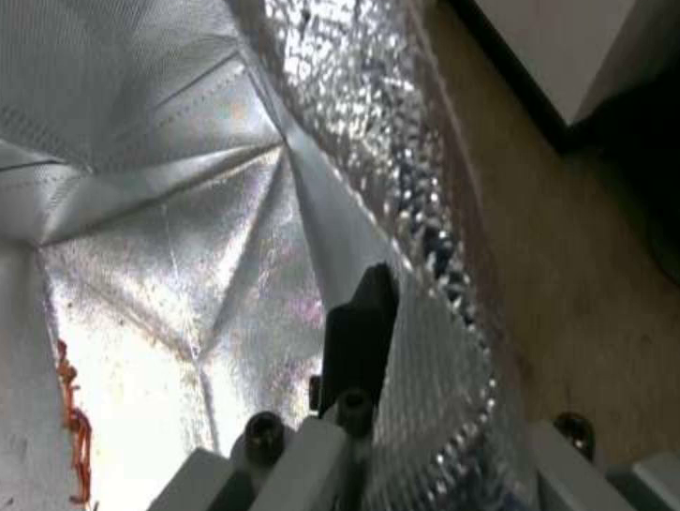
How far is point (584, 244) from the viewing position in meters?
0.85

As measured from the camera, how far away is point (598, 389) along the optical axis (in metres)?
0.73

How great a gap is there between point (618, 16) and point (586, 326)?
0.40 meters

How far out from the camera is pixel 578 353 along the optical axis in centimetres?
75.9

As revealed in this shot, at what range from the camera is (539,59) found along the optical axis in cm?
93.2

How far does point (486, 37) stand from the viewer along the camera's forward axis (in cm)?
104.0

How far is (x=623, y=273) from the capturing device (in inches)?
32.94

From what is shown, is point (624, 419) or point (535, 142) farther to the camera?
point (535, 142)

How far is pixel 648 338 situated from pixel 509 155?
36.2 cm

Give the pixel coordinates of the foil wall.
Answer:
(181, 172)

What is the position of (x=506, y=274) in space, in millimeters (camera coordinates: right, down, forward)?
(298, 26, 807)

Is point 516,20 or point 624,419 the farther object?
point 516,20

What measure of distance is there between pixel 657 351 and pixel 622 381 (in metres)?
0.09

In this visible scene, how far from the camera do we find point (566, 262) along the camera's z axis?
834mm

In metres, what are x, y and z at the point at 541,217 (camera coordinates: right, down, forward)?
(0.391, -0.055, 0.872)

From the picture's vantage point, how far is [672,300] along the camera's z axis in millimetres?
822

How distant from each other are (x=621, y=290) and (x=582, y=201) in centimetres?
15.4
